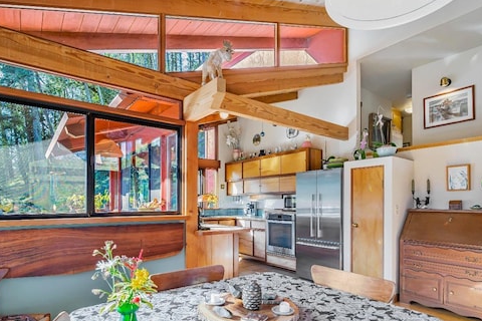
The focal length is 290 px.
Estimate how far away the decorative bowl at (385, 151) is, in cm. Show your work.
Edge pixels: (375, 151), (397, 149)
Physical size ~ 28.6 cm
Apparent size = sqrt((397 - 375)**2 + (151 - 149)**2) = 22 px
Distance = focal length * physical size / apparent size = 290 * 28.6 / 22 = 377.0 cm
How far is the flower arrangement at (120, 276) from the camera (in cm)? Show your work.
Edge pixels: (107, 240), (107, 312)
Physical size ~ 23.4 cm
Apparent size = 312 - 240 = 72 px
Distance = focal length * physical size / apparent size = 290 * 23.4 / 72 = 94.2 cm
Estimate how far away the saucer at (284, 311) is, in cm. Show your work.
Edge pixels: (271, 310), (294, 310)
Physical size ~ 9.5 cm
Apparent size = 294 - 271 = 23 px
Distance = focal length * physical size / apparent size = 290 * 9.5 / 23 = 119.8 cm
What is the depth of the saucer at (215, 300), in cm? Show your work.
Edge pixels: (205, 303), (225, 303)
Physical size ~ 9.2 cm
Apparent size = 225 - 205 = 20 px
Distance = focal length * physical size / apparent size = 290 * 9.2 / 20 = 133.4 cm
